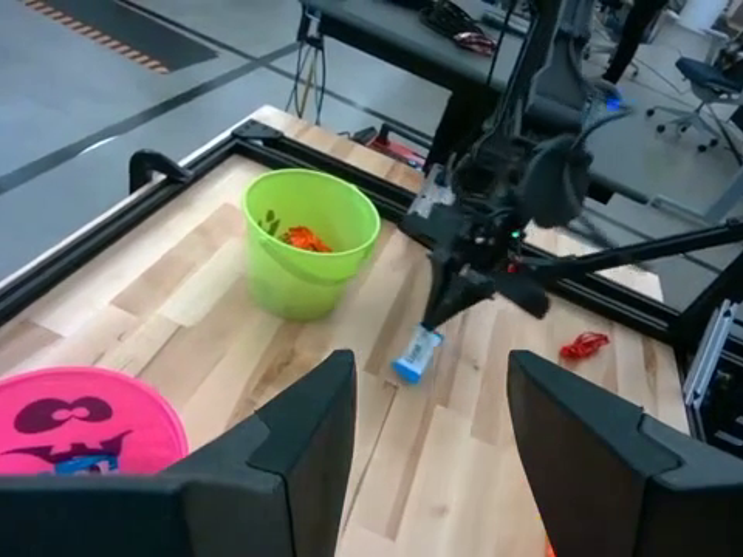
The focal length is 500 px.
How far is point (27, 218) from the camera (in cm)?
166.9
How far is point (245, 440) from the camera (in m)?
0.066
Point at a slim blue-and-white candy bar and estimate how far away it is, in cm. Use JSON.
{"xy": [409, 365], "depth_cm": 54.0}
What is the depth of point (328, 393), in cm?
8.2
